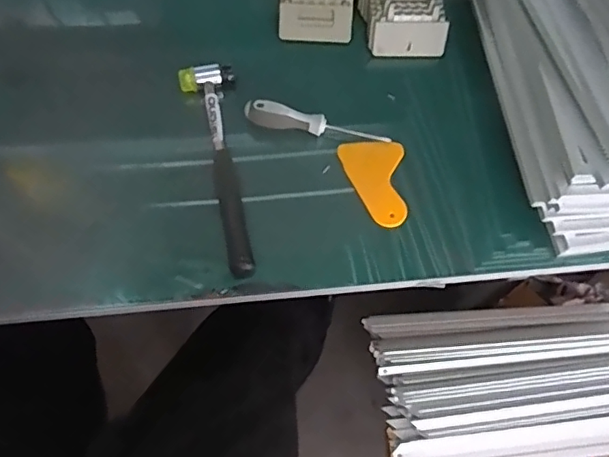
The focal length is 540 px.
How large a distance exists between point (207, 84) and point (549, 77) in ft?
1.144

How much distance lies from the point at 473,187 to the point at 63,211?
806mm

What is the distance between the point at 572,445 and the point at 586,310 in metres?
0.168

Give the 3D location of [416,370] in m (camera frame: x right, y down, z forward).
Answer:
(0.133, 0.170, 0.640)

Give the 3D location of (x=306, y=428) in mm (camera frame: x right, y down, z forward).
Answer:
(4, 422, 1135)

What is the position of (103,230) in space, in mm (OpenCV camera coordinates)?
(-408, 3, 1090)

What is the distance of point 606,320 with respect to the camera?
2.243 feet

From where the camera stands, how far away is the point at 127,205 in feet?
3.618

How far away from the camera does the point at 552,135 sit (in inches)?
19.32

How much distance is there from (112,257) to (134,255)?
0.044 meters

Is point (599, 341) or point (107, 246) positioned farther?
point (107, 246)

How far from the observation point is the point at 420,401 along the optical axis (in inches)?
24.89

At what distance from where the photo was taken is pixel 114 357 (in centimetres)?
115.5

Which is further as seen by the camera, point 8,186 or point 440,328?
point 8,186

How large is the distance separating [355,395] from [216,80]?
0.771m

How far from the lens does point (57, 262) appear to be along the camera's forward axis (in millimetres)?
1055

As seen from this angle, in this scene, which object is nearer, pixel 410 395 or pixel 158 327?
pixel 410 395

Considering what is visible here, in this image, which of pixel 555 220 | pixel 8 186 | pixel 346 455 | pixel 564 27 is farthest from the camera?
pixel 346 455

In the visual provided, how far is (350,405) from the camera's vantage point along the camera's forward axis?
3.726ft

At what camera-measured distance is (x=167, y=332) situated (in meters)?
1.183

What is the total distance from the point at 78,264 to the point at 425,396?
2.446ft

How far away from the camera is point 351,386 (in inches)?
44.55

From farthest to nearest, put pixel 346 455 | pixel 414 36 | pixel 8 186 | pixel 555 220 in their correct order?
pixel 346 455
pixel 8 186
pixel 414 36
pixel 555 220
